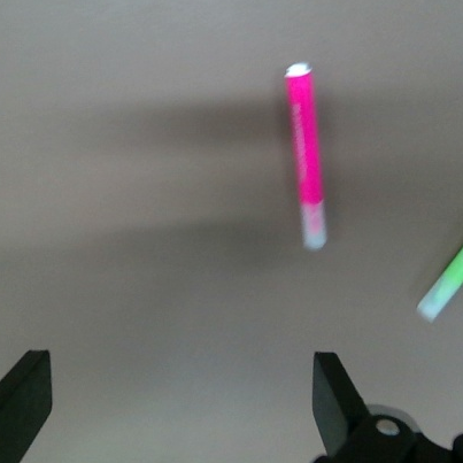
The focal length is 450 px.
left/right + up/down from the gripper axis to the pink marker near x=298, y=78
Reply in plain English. To line the gripper up with the pink marker near x=298, y=78 in its own frame, it should move 6.7 cm right and 12.6 cm up.
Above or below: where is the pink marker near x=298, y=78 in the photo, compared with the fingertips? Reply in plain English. The pink marker near x=298, y=78 appears above the fingertips in the photo.
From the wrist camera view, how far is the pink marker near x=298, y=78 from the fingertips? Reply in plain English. Right now, the pink marker near x=298, y=78 is 19.9 cm from the gripper tips.
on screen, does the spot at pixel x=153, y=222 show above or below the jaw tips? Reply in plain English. In the image, the spot at pixel x=153, y=222 is above the jaw tips.
